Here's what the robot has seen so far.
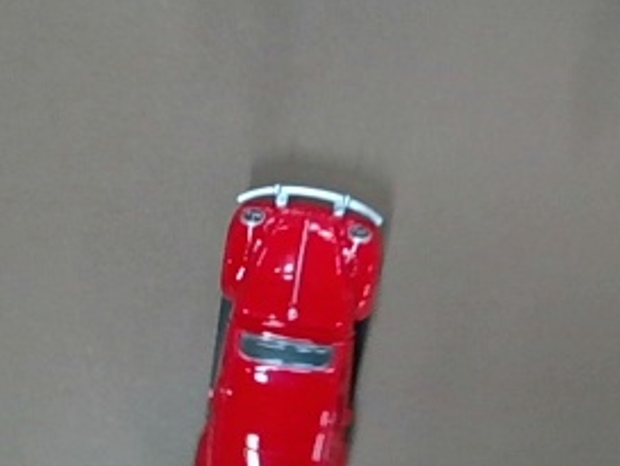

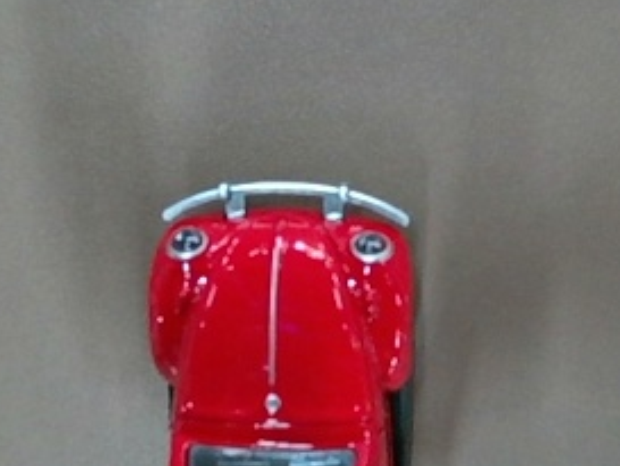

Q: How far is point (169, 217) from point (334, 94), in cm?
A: Roughly 3.8 cm.
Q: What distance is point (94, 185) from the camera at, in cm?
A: Roughly 16.6 cm.
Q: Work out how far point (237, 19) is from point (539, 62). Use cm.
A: Roughly 5.5 cm.
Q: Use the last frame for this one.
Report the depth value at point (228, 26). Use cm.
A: Roughly 15.9 cm.
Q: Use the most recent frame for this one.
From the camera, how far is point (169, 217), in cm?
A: Roughly 16.5 cm.
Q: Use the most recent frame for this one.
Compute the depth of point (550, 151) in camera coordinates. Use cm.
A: Roughly 15.9 cm.
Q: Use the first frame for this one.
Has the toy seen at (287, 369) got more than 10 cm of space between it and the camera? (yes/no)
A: Yes.
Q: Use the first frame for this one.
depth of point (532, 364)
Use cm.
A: Roughly 27.7 cm.
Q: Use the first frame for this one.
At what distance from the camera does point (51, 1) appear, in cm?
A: Roughly 26.1 cm.
